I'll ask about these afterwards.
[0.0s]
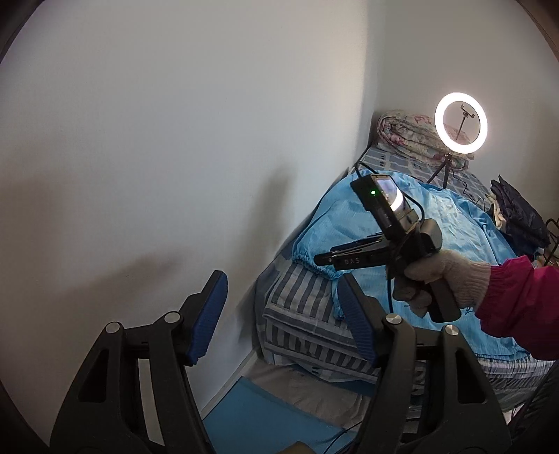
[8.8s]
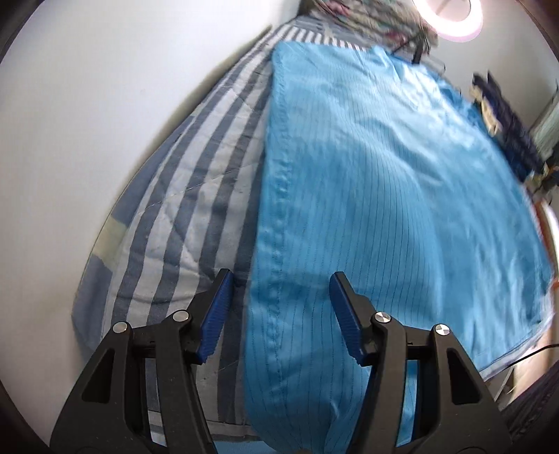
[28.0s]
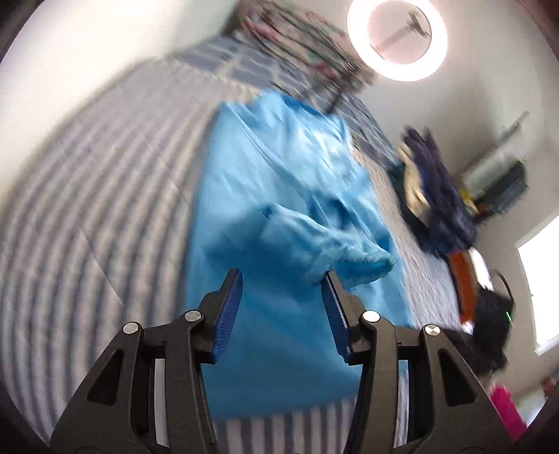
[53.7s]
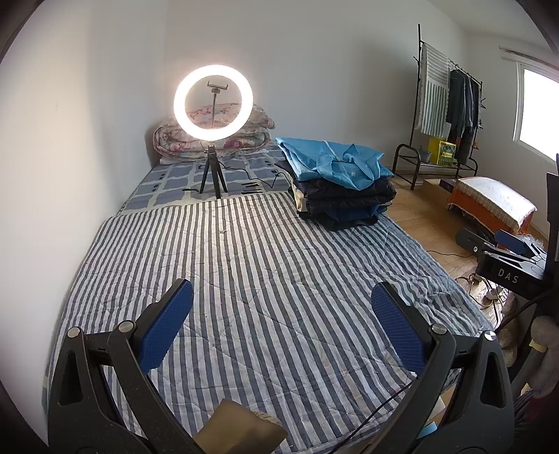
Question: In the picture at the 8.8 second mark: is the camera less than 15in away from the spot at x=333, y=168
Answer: yes

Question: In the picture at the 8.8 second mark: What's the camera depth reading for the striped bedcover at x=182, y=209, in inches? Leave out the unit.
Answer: 4.7

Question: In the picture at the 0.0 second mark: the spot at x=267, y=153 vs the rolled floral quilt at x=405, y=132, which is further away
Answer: rolled floral quilt at x=405, y=132

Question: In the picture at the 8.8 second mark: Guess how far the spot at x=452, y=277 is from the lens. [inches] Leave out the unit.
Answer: 5.1

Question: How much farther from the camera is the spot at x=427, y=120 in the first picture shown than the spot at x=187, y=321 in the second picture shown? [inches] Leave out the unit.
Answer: 38.2

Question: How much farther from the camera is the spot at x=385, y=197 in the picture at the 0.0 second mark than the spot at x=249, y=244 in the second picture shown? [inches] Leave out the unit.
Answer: 4.0

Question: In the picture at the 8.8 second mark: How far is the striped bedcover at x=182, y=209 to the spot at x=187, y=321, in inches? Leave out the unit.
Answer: 2.9

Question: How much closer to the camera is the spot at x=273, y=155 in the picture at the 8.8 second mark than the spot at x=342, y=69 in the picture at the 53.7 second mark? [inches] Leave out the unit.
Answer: 52.6

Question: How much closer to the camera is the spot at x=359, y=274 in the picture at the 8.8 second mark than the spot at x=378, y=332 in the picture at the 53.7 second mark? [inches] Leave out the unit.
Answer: 7.9

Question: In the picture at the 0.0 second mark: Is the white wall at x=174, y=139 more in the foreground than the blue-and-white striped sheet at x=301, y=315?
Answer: yes

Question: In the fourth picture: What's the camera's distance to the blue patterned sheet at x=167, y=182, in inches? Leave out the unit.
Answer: 35.3

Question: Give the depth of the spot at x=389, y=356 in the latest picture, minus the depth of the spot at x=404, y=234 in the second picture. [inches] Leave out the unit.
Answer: 5.8

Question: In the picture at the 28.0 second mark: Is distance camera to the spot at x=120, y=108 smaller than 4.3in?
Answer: no

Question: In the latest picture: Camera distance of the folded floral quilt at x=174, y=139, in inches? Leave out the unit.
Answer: 41.6

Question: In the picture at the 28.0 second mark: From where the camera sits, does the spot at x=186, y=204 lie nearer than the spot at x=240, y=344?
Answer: no

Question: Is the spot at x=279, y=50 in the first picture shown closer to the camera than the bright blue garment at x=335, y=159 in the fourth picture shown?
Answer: yes

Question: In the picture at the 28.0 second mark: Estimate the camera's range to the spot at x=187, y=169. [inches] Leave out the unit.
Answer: 8.3

